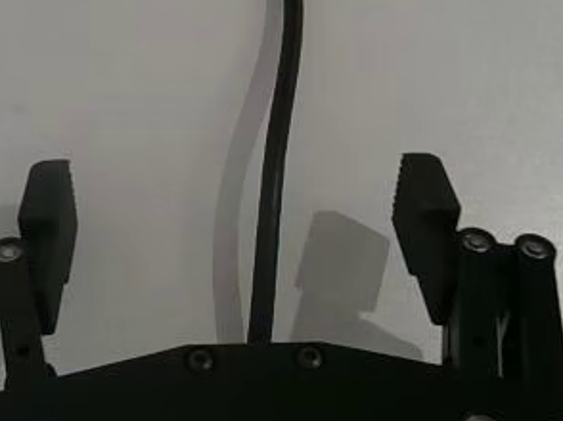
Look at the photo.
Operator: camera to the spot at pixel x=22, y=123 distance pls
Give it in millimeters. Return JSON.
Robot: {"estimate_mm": 189}
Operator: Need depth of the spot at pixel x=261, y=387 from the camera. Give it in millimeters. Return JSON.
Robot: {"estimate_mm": 113}
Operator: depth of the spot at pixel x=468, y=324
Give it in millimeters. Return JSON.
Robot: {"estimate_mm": 144}
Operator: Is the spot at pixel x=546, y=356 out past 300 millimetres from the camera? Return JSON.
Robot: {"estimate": false}
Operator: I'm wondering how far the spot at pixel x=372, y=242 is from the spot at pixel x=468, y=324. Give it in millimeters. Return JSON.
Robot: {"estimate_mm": 51}
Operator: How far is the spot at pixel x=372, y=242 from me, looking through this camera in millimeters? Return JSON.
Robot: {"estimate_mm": 192}
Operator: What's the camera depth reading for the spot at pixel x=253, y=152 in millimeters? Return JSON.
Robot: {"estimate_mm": 198}
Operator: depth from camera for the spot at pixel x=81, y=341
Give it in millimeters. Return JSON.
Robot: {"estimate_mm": 179}
